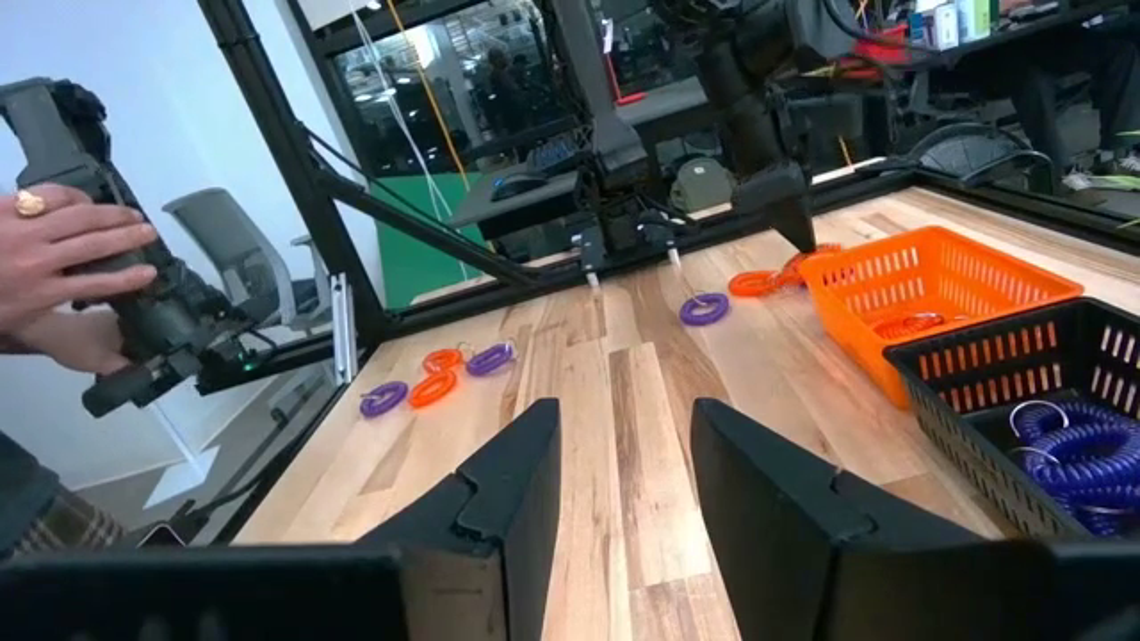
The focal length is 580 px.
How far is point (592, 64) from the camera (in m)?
0.649
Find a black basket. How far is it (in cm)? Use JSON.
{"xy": [1055, 353], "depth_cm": 31.2}
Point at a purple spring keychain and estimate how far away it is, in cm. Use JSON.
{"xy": [382, 399], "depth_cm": 59.6}
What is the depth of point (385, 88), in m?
3.007
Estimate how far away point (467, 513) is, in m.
0.064
